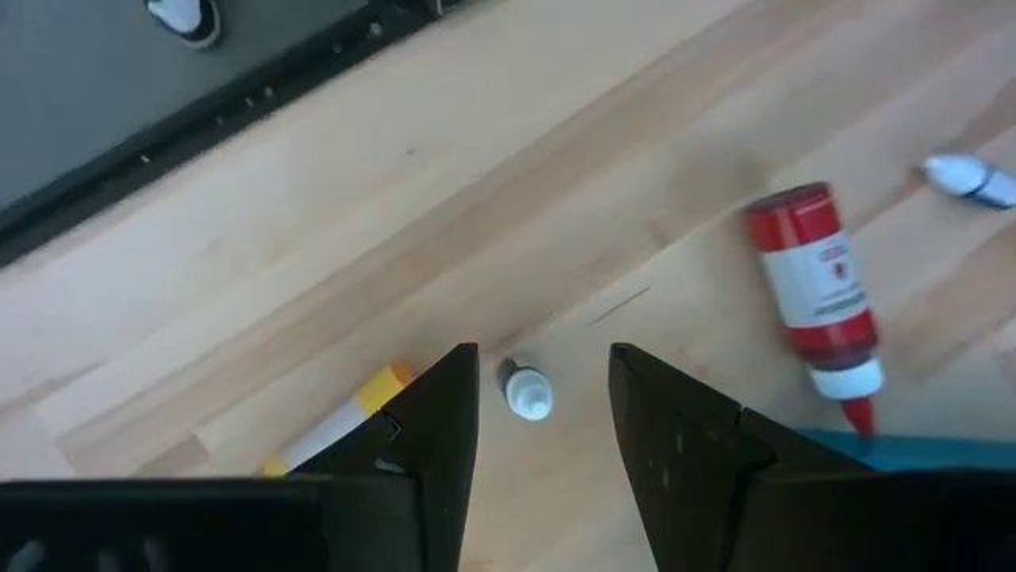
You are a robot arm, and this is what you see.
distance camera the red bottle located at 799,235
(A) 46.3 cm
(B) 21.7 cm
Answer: B
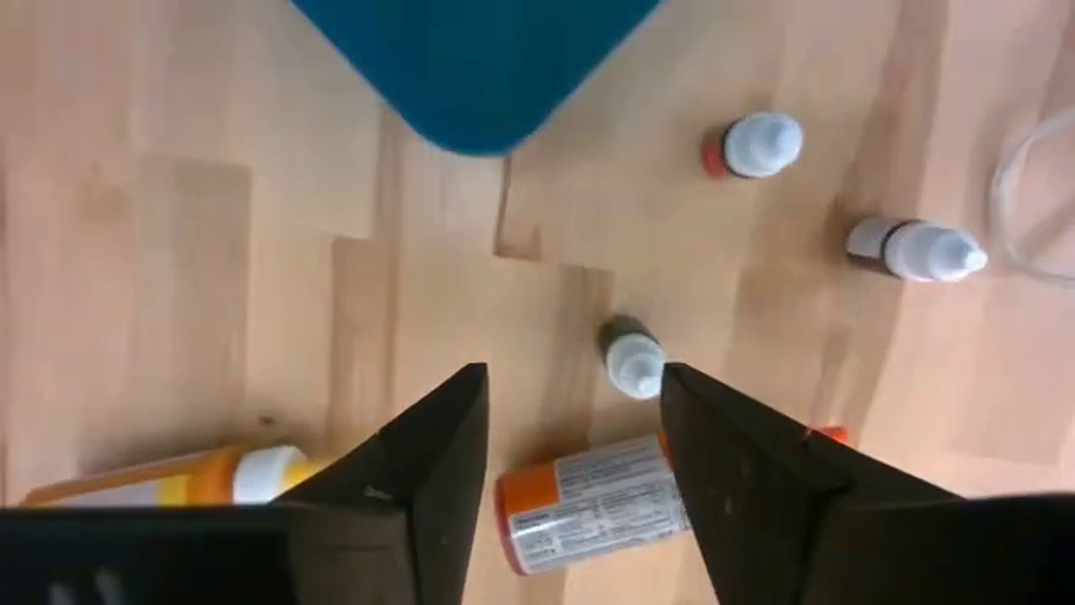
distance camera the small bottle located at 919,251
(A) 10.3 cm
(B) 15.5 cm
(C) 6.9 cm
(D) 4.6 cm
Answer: B
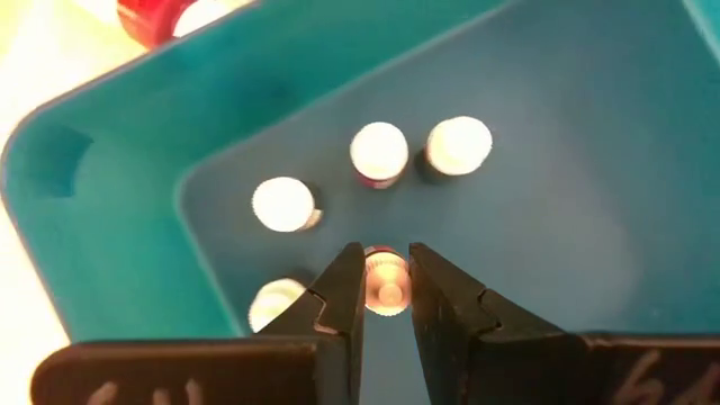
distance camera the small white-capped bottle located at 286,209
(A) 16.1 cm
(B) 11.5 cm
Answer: B
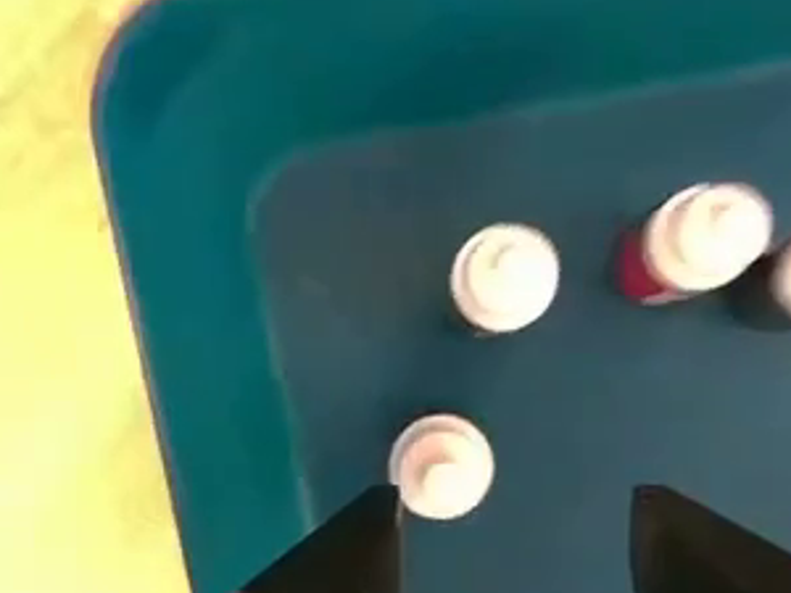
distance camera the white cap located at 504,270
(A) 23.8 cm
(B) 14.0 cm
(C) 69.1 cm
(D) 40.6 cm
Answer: B
